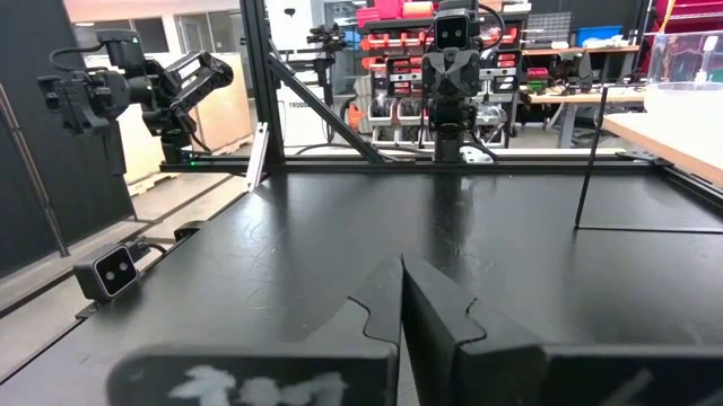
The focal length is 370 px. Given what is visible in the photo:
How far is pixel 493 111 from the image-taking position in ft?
7.506

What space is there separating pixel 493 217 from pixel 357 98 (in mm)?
2887

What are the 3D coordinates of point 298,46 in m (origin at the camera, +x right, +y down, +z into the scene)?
(-0.633, -1.572, 3.603)

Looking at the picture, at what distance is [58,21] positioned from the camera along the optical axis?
2223 mm

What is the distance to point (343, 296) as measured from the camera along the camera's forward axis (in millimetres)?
379

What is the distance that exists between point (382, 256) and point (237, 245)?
20.1cm

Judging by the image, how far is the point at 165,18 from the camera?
11.174 feet

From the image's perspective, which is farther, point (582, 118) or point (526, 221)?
point (582, 118)

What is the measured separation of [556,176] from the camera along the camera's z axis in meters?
0.656

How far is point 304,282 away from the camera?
1.330 feet

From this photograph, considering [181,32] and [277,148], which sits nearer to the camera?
[277,148]

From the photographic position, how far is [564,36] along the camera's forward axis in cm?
346.5

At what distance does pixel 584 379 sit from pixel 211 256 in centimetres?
47.9

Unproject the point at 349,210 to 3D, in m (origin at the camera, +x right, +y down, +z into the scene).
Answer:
(-0.021, 0.008, 0.580)

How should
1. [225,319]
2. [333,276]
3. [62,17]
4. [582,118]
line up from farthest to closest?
[582,118]
[62,17]
[333,276]
[225,319]

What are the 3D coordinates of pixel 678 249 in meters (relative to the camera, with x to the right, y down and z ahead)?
(0.366, 0.051, 0.419)

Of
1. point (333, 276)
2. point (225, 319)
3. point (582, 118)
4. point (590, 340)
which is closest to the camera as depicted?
point (590, 340)

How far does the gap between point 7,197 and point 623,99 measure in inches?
139.13

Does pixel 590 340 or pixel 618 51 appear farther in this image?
pixel 618 51

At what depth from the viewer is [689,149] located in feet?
0.904

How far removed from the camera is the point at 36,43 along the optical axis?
212.6cm

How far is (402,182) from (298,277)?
0.325m

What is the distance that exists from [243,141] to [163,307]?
3.447 meters
